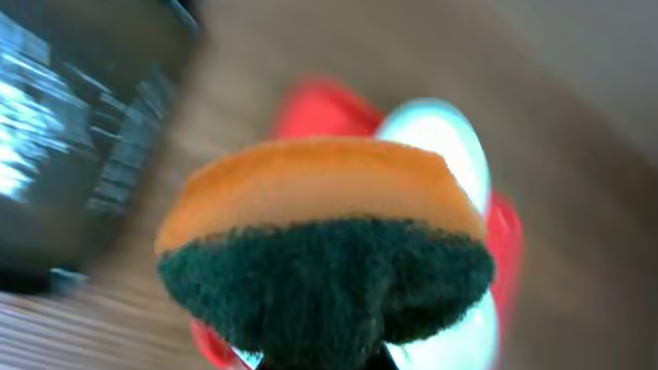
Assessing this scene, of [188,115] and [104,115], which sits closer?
[104,115]

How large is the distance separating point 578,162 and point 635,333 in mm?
367

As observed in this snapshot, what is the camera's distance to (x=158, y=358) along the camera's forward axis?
0.307 metres

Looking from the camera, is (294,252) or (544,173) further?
(544,173)

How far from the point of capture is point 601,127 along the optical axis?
68.1cm

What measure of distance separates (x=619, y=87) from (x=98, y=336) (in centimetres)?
77.5

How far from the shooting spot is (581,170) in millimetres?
639

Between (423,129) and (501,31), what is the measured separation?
0.258 m

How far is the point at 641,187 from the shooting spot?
0.745 metres

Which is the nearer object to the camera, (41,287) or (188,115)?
(41,287)

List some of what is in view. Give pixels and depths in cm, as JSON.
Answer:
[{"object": "tray", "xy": [306, 102], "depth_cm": 39.0}]

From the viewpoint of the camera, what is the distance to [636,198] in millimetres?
729

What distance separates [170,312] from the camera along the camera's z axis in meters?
0.313

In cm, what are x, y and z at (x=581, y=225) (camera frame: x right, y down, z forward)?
(44.6, 7.2, 62.6)

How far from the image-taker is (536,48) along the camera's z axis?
0.558 m

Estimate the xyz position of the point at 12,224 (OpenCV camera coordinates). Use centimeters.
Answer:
(-23.6, 3.0, 26.5)

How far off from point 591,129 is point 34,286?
0.834 meters

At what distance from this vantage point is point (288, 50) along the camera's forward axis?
38.8cm
